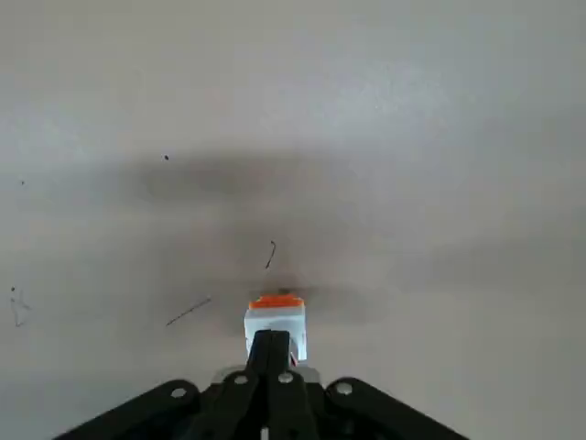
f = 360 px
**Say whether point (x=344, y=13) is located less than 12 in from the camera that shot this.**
Yes.

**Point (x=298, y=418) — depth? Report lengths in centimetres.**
Roughly 8.2 cm from the viewpoint.

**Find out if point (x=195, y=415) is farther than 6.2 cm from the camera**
Yes.

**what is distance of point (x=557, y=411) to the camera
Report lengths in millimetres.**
Around 276 mm.

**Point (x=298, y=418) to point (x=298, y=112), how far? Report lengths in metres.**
Straight line: 0.188 m.

